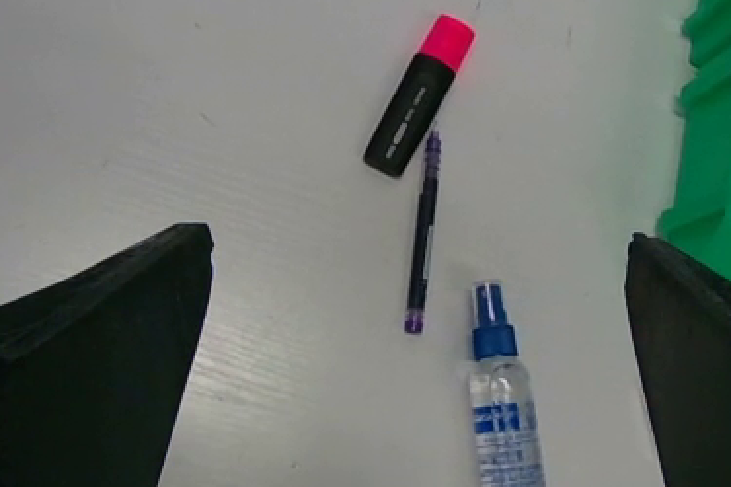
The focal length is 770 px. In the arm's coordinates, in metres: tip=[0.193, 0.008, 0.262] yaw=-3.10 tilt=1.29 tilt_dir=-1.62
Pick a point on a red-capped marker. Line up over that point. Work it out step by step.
Red-capped marker: pixel (433, 67)
Spot straight below the gripper: (277, 384)
Offset right in the image ≈ 0.070 m
Offset up in the image ≈ 0.176 m
Image right, in the arm's axes = (cos(yaw), sin(yaw)) = (cos(-3.10), sin(-3.10)) = (-0.999, -0.042)
Image up, in the arm's axes = (-sin(yaw), cos(yaw)) = (0.042, -0.999)
Move = offset right × image right + offset up × image up = 0.070 × (-0.999, -0.042) + 0.176 × (0.042, -0.999) = (-0.063, -0.179) m
New position = tip + move = (0.193, 0.008) + (-0.063, -0.179) = (0.130, -0.171) m
Distance to move = √((-0.063)² + (-0.179)²) = 0.190 m
Lined up to begin with (within 0.02 m)? 0.190 ≥ 0.02, so no
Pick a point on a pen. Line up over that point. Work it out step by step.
Pen: pixel (425, 223)
Spot straight below the gripper: (277, 384)
Offset right in the image ≈ 0.071 m
Offset up in the image ≈ 0.087 m
Image right, in the arm's axes = (cos(yaw), sin(yaw)) = (cos(-3.10), sin(-3.10)) = (-0.999, -0.042)
Image up, in the arm's axes = (-sin(yaw), cos(yaw)) = (0.042, -0.999)
Move = offset right × image right + offset up × image up = 0.071 × (-0.999, -0.042) + 0.087 × (0.042, -0.999) = (-0.067, -0.090) m
New position = tip + move = (0.193, 0.008) + (-0.067, -0.090) = (0.126, -0.082) m
Distance to move = √((-0.067)² + (-0.090)²) = 0.112 m
Lined up to begin with (within 0.02 m)? 0.112 ≥ 0.02, so no
